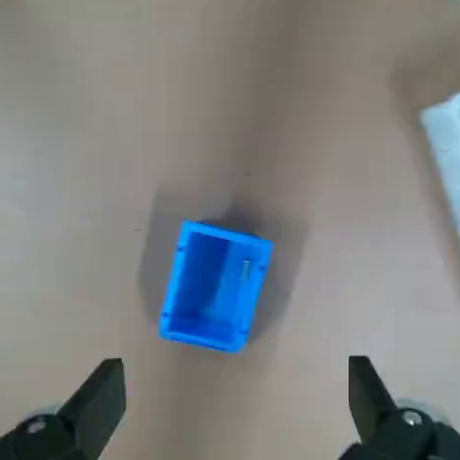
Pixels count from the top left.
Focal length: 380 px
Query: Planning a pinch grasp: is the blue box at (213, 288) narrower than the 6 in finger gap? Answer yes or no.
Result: Yes.
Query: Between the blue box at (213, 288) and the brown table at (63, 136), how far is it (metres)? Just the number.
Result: 0.295
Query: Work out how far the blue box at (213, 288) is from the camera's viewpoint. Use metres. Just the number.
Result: 0.553
